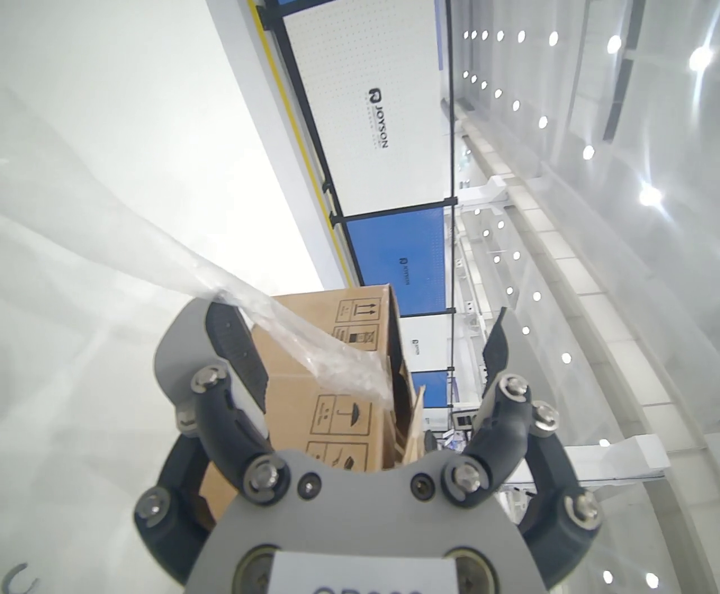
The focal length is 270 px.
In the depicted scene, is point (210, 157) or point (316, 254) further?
point (316, 254)

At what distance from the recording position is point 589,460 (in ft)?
14.852

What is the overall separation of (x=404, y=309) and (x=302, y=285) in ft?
9.786

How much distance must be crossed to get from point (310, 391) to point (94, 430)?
15.3 centimetres

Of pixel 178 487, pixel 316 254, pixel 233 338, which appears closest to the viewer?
pixel 178 487

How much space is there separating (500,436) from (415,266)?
2892 mm

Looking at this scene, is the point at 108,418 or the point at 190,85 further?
the point at 190,85

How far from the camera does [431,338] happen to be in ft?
12.281

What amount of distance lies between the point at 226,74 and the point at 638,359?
23.176ft

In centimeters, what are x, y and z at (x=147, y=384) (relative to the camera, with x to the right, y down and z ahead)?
(-16.4, 6.5, 19.2)

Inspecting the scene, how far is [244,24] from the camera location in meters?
1.375

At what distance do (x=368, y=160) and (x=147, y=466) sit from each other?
7.676 feet

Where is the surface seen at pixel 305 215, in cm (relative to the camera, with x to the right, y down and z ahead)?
(-46.8, -62.4, 204.0)

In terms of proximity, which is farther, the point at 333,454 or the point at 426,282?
the point at 426,282

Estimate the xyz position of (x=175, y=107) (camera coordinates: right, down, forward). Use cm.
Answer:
(-17.7, -17.4, 23.4)

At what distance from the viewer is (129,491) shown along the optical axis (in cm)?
16.9

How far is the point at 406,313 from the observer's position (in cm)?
343.8

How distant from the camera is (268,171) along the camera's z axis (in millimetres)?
383

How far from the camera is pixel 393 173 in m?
2.226

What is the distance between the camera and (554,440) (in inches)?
2.97

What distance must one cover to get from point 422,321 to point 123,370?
11.381 feet

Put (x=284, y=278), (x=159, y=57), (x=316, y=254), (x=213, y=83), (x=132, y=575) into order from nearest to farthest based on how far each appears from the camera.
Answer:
1. (x=132, y=575)
2. (x=159, y=57)
3. (x=213, y=83)
4. (x=284, y=278)
5. (x=316, y=254)

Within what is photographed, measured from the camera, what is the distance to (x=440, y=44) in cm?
164.4
